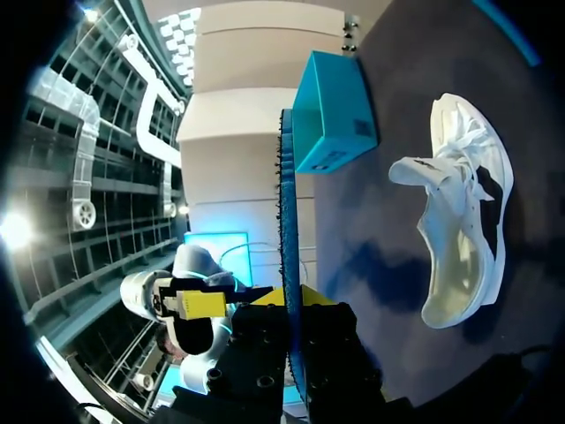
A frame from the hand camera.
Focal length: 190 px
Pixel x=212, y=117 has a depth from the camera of 5.0 feet.
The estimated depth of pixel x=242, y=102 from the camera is 5.3 feet.
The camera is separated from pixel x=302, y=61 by 5.2 feet.
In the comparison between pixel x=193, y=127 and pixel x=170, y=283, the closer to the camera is pixel x=170, y=283.
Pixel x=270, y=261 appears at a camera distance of 6.8 feet.
